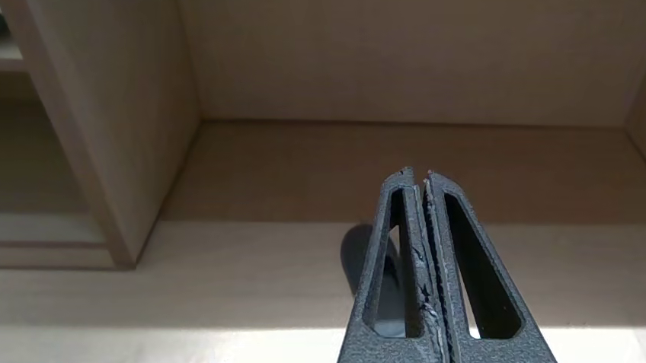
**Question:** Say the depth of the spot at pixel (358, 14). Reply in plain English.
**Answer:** Maybe 45.6in.

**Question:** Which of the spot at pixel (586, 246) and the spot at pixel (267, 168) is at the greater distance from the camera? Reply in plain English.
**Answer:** The spot at pixel (267, 168), it's more distant.

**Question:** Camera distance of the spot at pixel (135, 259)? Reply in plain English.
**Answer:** 38.4in.

